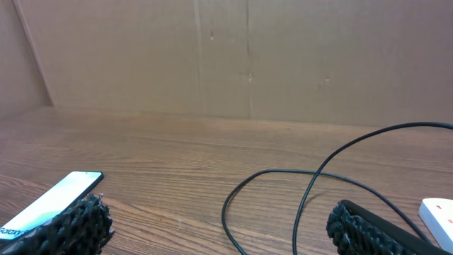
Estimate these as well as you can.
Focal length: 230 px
### How far away from the fingertips is the white adapter at pixel (x=436, y=207)?
about 0.335m

### From the fingertips, how far forward (along the gripper axis) is the phone at pixel (x=73, y=188)?
about 0.252m

